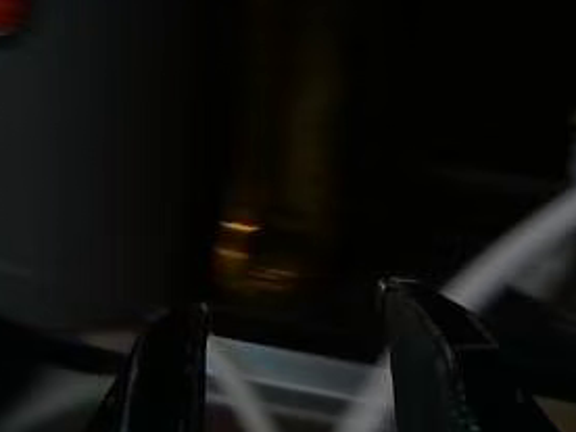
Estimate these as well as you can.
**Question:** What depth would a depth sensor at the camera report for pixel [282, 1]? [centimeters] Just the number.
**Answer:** 35.9

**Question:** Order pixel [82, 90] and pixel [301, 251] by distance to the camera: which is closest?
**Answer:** pixel [82, 90]

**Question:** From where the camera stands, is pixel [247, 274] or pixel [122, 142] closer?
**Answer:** pixel [122, 142]

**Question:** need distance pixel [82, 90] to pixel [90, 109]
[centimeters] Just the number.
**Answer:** 0.9

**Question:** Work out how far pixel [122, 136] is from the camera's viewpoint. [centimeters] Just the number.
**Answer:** 34.4

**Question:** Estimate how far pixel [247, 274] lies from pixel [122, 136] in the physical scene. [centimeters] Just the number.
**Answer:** 10.9

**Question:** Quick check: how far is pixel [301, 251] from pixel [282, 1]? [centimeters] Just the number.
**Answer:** 12.3

